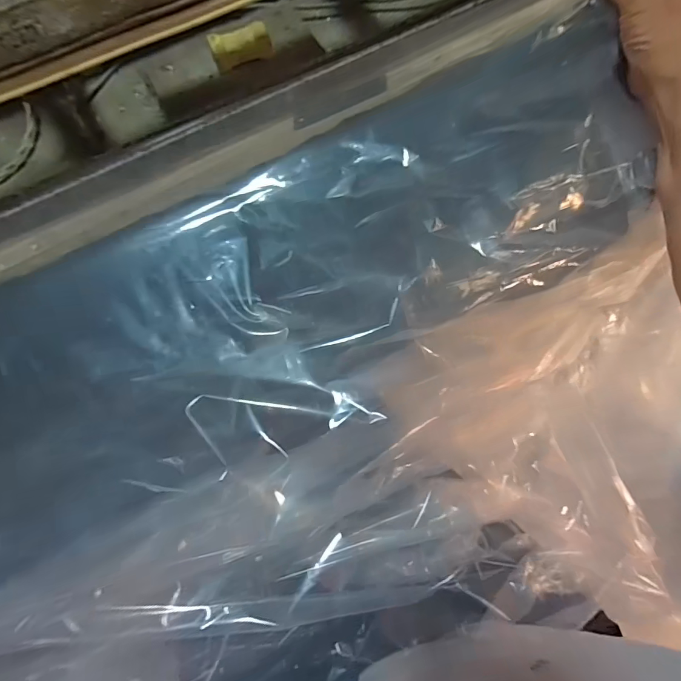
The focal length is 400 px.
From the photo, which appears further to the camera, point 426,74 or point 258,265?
point 426,74

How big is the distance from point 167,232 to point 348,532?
0.30 meters

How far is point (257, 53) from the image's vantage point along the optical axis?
33.4 centimetres

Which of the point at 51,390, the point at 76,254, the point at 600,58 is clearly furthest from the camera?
the point at 600,58

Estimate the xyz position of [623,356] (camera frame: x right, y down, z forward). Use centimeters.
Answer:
(44.4, 2.5, 62.4)

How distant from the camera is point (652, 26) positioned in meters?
0.31

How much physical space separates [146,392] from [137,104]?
0.26m

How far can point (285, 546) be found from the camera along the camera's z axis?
1.102 feet

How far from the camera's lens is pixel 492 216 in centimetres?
30.9

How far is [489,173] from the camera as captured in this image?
33.2 centimetres

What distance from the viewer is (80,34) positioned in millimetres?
235

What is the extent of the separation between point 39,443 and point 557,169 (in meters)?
0.44

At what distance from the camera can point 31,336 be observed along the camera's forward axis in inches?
11.59

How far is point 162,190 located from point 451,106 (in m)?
0.26

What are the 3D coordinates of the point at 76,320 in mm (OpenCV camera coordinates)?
(-201, -15, 304)

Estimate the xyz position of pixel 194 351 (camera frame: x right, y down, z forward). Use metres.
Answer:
(-0.109, 0.008, 0.297)

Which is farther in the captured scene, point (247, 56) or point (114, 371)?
point (247, 56)

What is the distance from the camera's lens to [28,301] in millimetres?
304

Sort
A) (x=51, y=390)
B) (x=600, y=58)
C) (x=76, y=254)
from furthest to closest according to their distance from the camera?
1. (x=600, y=58)
2. (x=76, y=254)
3. (x=51, y=390)

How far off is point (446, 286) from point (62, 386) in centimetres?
29.4

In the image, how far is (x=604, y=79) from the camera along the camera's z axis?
0.35m

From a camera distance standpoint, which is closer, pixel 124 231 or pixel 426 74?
pixel 124 231

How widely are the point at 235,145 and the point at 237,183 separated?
0.108ft
